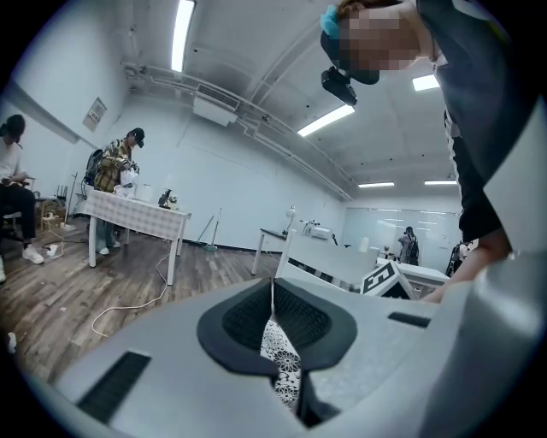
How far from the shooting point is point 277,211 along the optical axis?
378.2cm

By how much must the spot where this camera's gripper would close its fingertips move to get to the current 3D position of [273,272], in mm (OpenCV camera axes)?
(23, 1002, 2185)

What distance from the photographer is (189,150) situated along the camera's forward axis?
8.061 ft

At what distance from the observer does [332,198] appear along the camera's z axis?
5.249m

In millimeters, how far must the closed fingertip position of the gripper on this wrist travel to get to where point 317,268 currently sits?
372

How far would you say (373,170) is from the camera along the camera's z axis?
12.725 feet

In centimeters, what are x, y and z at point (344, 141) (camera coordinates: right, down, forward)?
(222.5, -225.9, 328.7)

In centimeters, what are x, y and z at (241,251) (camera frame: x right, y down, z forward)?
(-78.1, 91.5, 325.6)

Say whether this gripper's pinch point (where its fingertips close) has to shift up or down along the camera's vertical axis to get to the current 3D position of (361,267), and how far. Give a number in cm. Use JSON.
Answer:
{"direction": "down", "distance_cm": 9.3}

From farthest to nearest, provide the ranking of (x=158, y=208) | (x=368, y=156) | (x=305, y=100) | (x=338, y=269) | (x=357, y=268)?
(x=368, y=156) → (x=305, y=100) → (x=158, y=208) → (x=338, y=269) → (x=357, y=268)

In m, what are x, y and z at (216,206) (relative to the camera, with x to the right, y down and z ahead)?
(-1.289, -0.223, 2.904)

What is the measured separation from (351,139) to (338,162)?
144.1 cm

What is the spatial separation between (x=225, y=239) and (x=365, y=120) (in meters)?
4.552

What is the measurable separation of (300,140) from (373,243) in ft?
14.977

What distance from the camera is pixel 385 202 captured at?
13.372ft

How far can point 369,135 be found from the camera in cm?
269.0

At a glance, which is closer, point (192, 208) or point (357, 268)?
point (357, 268)

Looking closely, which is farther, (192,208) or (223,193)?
(223,193)

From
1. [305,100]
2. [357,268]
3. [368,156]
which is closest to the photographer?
[357,268]

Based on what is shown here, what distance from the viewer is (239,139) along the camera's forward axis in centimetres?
305.7

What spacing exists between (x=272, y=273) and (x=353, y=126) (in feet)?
13.146

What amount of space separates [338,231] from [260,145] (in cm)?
491.6

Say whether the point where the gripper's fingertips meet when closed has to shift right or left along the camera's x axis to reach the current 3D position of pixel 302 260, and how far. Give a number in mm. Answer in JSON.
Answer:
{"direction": "right", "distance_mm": 112}

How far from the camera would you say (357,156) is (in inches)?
148.30

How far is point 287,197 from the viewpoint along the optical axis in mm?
3952

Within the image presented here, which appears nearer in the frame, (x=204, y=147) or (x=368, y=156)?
(x=204, y=147)

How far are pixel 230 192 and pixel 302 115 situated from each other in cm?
268.5
